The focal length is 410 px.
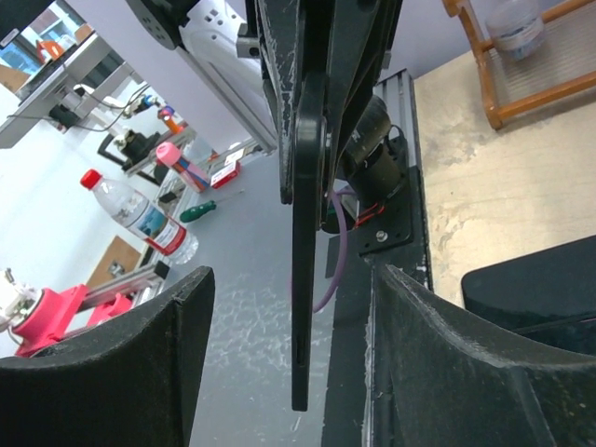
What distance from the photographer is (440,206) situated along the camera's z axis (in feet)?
1.552

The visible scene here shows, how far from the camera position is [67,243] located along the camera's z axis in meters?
2.590

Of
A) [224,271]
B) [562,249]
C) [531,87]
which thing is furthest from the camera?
[224,271]

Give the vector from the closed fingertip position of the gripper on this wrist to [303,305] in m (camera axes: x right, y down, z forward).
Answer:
(0.003, 0.013, 0.002)

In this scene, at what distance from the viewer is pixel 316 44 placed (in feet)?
0.530

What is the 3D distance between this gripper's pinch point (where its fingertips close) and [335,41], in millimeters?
88

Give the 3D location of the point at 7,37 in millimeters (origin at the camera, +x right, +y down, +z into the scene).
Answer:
(-681, -436, 947)

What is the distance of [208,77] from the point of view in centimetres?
78.5

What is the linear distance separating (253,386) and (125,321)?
1.341 ft

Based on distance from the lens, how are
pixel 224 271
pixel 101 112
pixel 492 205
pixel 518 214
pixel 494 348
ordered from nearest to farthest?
pixel 494 348 → pixel 518 214 → pixel 492 205 → pixel 224 271 → pixel 101 112

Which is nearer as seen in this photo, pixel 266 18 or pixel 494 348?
pixel 494 348

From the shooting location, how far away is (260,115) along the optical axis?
851 mm

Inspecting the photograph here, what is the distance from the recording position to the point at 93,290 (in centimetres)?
87.5

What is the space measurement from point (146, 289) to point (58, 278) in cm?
207.9

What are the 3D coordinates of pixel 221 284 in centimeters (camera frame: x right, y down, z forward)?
(-12.2, 9.7, 64.3)

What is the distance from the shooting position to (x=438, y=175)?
1.662 feet

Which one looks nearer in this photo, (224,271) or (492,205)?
(492,205)

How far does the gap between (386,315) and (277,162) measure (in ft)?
2.234

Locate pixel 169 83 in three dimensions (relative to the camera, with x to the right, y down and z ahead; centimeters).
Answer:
(-28.5, -31.1, 90.2)

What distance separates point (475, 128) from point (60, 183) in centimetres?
282.4

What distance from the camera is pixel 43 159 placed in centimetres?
264.4

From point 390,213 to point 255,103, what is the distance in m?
0.449

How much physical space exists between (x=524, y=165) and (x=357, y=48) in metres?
0.359

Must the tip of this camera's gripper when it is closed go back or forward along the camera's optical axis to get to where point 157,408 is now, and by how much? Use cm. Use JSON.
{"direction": "back", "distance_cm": 6.1}

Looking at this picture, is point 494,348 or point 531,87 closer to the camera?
point 494,348

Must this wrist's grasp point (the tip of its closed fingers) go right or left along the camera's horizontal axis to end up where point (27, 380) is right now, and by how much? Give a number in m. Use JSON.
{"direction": "left", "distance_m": 0.031}

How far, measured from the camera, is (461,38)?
636 mm
